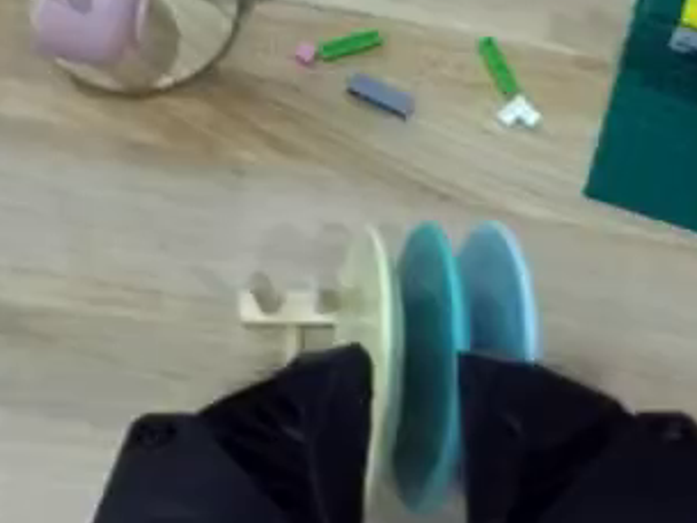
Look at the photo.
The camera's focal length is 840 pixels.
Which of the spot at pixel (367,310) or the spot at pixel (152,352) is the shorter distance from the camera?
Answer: the spot at pixel (367,310)
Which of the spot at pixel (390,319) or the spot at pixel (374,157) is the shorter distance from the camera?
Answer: the spot at pixel (390,319)
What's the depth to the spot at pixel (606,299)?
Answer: 40.3 cm
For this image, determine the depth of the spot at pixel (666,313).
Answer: 40.2 cm
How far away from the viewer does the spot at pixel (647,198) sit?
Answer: 41.4 cm
